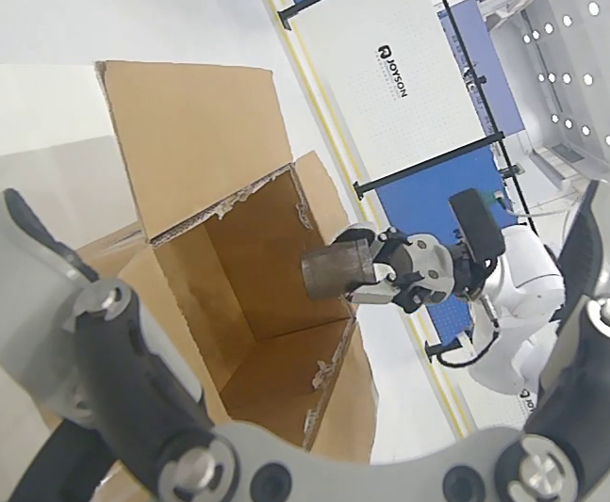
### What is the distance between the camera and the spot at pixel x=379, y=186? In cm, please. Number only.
329.1

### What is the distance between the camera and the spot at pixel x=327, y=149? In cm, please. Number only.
309.9

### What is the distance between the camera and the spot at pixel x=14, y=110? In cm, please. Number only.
43.8

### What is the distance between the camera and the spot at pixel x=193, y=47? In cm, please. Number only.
196.9

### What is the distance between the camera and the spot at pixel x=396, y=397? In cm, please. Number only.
298.0

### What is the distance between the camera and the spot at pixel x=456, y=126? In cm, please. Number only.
293.2

